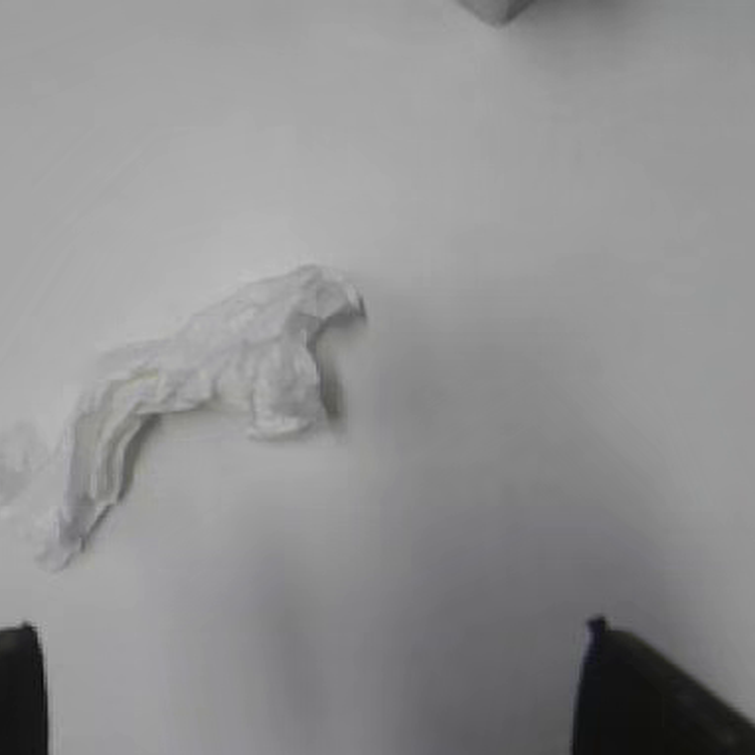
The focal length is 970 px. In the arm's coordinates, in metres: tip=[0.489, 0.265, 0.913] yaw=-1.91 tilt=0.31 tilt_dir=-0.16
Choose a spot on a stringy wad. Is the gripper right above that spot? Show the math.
Stringy wad: pixel (176, 406)
Where the gripper would land: (324, 530)
Offset right in the image ≈ -0.038 m
Offset up in the image ≈ 0.032 m
Image right, in the arm's axes = (cos(yaw), sin(yaw)) = (cos(-1.91), sin(-1.91)) = (-0.333, -0.943)
Image up, in the arm's axes = (-sin(yaw), cos(yaw)) = (0.943, -0.333)
Move = offset right · image right + offset up · image up = -0.038 · (-0.333, -0.943) + 0.032 · (0.943, -0.333) = (0.043, 0.025) m
Target = tip + move = (0.489, 0.265) + (0.043, 0.025) = (0.532, 0.290) m
Length of the move = √(0.043² + 0.025²) = 0.050 m
Lined up (within 0.02 m)? 0.050 ≥ 0.02, so no
